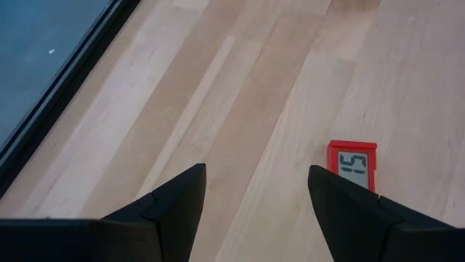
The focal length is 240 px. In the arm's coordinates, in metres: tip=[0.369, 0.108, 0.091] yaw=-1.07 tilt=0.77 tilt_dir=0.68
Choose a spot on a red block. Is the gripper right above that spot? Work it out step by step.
Red block: at (352, 164)
Going straight down, the gripper lands at: (268, 202)
Offset right in the image: about 0.069 m
Offset up in the image: about 0.025 m
Image right, in the arm's axes = (cos(yaw), sin(yaw)) = (cos(-1.07), sin(-1.07)) = (0.480, -0.877)
Image up, in the arm's axes = (-sin(yaw), cos(yaw)) = (0.877, 0.480)
Move = offset right * image right + offset up * image up = 0.069 * (0.480, -0.877) + 0.025 * (0.877, 0.480) = (0.055, -0.049) m
New position = tip + move = (0.369, 0.108) + (0.055, -0.049) = (0.424, 0.059) m
Length of the move = sqrt(0.055^2 + (-0.049)^2) = 0.074 m
Lined up (within 0.02 m)? 0.074 >= 0.02, so no
